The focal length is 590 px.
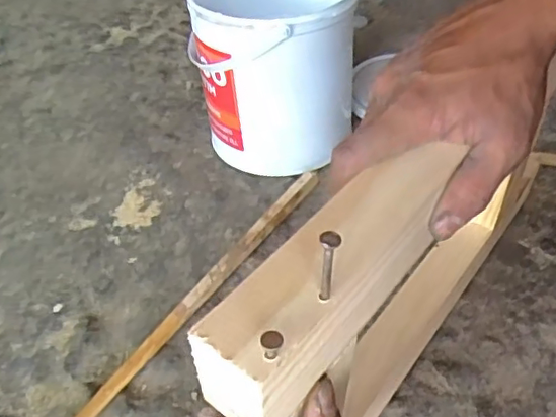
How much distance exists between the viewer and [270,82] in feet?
1.998

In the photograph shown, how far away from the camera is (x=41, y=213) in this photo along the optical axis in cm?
66.8

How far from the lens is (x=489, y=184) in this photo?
0.914 ft

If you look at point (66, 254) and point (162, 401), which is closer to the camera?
point (162, 401)

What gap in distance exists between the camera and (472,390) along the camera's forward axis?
48.1 cm

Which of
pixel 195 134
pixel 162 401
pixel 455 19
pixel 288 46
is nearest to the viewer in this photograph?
pixel 455 19

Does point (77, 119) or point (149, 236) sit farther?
point (77, 119)

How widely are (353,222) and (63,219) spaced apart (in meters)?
0.479

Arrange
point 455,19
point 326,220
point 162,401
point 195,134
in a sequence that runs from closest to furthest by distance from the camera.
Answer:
1. point 326,220
2. point 455,19
3. point 162,401
4. point 195,134

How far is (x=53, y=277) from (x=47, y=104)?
30.3 centimetres

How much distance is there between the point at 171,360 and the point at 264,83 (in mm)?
284

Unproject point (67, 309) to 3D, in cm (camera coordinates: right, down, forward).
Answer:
(-19.3, 9.2, 57.2)

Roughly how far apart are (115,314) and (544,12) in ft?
1.457

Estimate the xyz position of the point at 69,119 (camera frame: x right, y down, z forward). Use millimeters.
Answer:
(-263, -114, 778)

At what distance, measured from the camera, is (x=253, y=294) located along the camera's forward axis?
0.234 metres

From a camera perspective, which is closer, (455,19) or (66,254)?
(455,19)

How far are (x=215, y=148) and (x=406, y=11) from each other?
464 mm

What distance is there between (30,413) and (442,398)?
335mm

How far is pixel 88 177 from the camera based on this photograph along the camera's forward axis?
70.4 centimetres

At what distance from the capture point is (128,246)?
0.621 metres

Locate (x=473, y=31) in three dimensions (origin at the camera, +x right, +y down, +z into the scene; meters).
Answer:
(0.100, -0.090, 0.287)

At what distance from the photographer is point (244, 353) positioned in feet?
0.710

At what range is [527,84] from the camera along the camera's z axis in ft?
0.915
